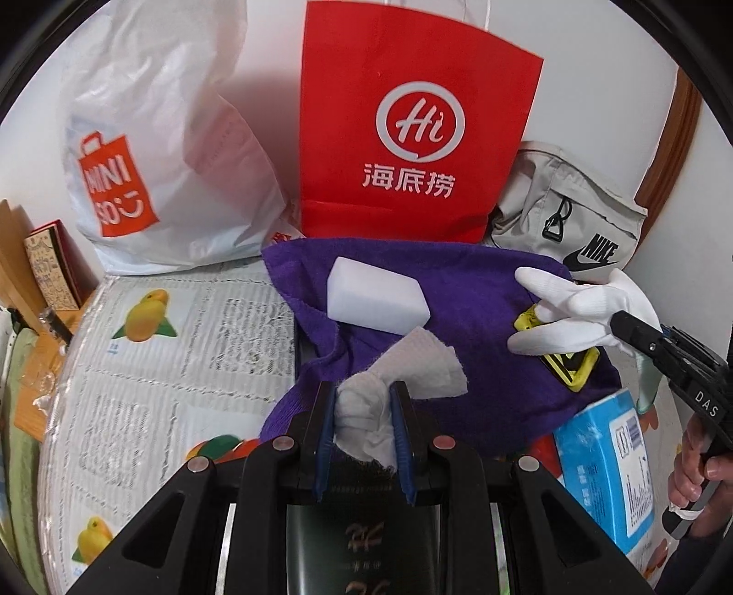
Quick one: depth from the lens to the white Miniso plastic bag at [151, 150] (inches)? about 5.2 inches
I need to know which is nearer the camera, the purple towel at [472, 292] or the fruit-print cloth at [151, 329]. the fruit-print cloth
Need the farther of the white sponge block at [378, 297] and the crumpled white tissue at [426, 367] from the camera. the white sponge block
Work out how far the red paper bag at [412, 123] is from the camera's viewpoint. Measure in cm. about 21.3 centimeters
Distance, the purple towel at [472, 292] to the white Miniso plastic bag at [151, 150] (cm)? about 33.6 centimeters
